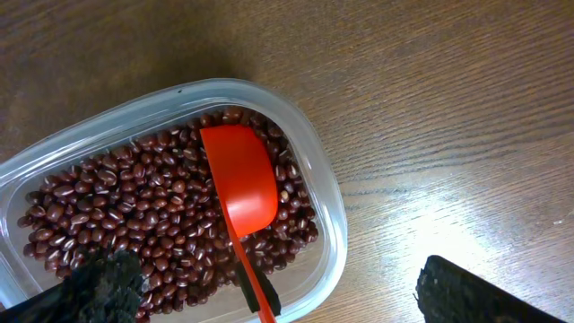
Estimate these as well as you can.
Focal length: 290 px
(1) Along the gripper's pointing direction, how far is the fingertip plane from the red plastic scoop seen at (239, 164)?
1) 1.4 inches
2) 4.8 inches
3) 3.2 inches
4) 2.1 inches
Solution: 4)
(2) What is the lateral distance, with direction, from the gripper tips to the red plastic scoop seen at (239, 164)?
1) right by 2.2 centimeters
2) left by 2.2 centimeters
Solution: 2)
